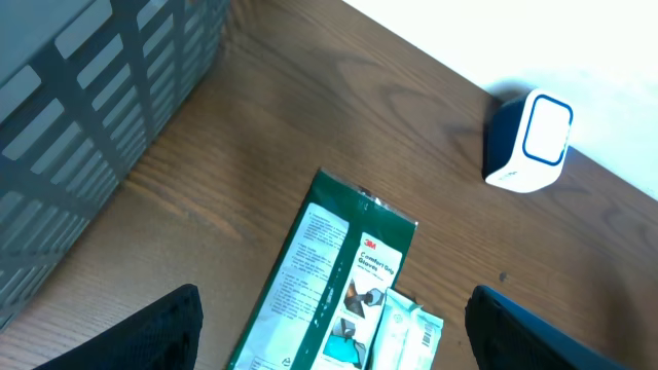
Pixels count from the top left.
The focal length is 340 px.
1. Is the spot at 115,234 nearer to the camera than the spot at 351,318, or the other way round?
spot at 115,234
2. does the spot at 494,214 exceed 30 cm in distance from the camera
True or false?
true
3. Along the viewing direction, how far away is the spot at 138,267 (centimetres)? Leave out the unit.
30.6
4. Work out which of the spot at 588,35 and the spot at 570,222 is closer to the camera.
spot at 588,35
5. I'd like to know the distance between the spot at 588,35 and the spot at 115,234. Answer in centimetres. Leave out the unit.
56.5
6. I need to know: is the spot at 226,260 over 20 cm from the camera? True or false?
true
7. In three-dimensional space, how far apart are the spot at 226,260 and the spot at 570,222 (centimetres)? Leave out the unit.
52.1
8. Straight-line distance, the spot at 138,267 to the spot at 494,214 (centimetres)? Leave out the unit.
44.4
